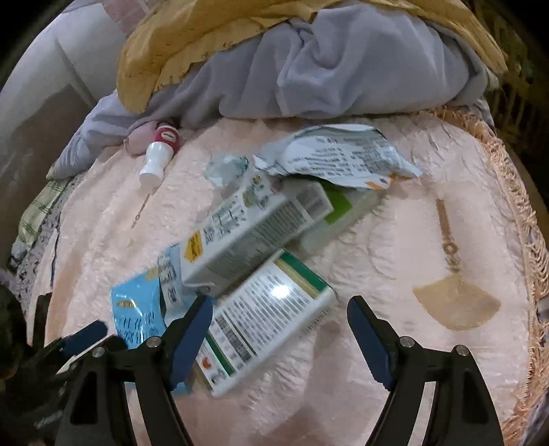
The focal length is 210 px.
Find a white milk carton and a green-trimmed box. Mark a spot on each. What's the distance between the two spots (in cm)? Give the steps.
White milk carton: pixel (247, 226), depth ~ 13.1 cm
Green-trimmed box: pixel (268, 315), depth ~ 12.2 cm
Difference in the image plane ~ 5.5 cm
Depth difference = 13.1 - 12.2 = 0.9 cm
Straight-line distance = sqrt(difference in the image plane**2 + depth difference**2) = sqrt(5.5**2 + 0.9**2) = 5.6 cm
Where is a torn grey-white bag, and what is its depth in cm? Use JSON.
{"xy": [339, 154], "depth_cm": 13.7}
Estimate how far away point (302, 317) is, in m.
0.114
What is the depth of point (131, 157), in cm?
38.7
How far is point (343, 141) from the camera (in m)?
0.141
